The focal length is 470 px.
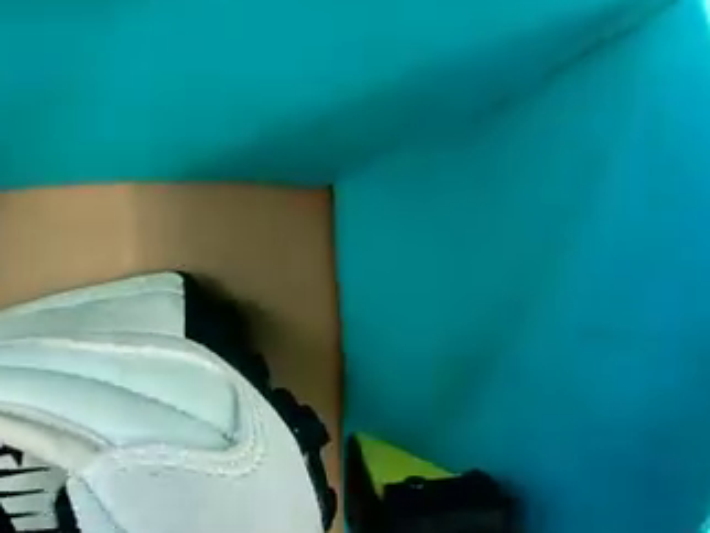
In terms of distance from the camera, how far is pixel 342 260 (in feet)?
0.521

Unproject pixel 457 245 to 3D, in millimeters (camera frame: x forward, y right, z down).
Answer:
(97, 22, -4)

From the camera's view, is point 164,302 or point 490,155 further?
point 164,302

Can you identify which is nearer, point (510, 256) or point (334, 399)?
point (510, 256)

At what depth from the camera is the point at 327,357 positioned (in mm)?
163

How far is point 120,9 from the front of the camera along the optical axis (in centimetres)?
4.4

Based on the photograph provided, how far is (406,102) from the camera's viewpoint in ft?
0.277

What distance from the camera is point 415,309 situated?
116 millimetres

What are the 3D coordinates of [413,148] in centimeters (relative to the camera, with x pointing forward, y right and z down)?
(11.1, 1.5, -2.9)

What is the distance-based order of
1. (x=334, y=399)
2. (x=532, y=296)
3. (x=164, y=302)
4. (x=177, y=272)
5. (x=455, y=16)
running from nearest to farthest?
(x=455, y=16), (x=532, y=296), (x=164, y=302), (x=177, y=272), (x=334, y=399)

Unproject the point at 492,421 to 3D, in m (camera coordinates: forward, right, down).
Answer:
(0.088, 0.029, 0.031)

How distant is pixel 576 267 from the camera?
0.219 feet

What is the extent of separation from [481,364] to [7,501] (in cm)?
12.0

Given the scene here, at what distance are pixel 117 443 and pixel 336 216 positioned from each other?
0.118 metres

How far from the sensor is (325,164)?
0.129m

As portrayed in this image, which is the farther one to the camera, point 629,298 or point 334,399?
point 334,399

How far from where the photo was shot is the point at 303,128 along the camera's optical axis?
98mm

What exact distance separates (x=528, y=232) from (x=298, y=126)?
52mm

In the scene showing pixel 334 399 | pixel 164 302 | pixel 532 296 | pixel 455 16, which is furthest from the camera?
pixel 334 399

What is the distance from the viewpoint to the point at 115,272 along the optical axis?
135mm

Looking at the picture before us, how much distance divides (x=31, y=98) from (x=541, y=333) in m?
0.097

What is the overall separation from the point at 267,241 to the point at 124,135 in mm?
71

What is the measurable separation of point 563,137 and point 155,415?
0.249ft
